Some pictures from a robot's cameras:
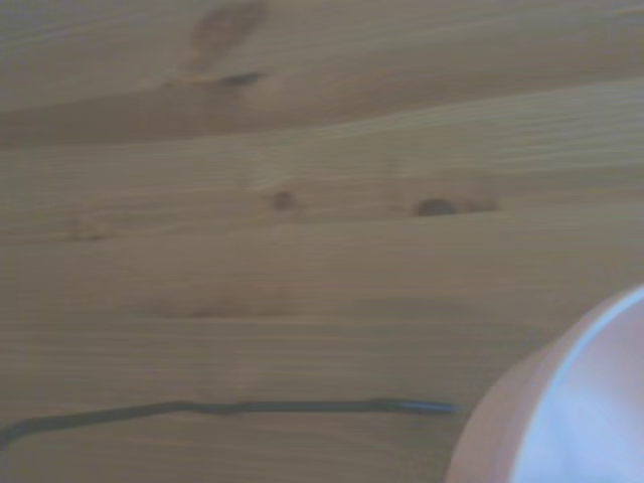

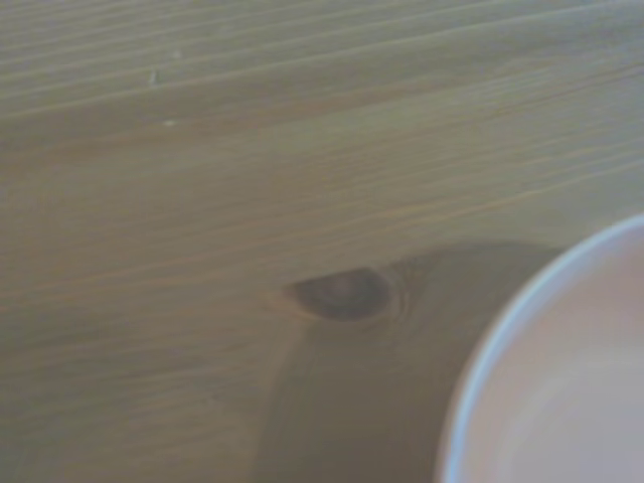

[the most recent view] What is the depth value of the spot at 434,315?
0.167 metres.
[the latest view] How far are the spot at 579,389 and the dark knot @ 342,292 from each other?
0.064 metres.
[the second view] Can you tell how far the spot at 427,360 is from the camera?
0.165 metres.
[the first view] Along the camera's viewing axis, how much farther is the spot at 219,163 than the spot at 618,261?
0.087 metres.
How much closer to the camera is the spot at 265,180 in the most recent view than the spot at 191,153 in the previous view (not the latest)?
0.181 metres.
